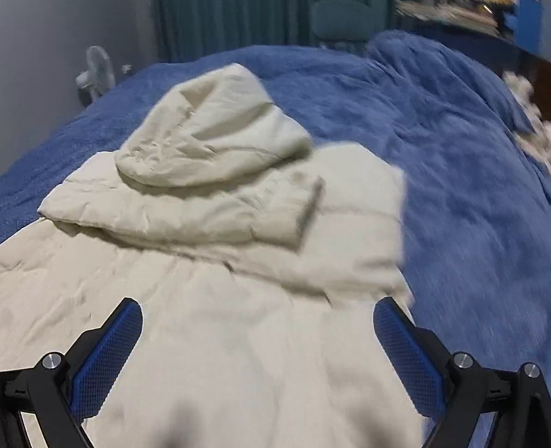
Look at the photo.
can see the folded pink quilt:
No
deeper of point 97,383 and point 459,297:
Point 459,297
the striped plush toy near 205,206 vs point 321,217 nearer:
Not in frame
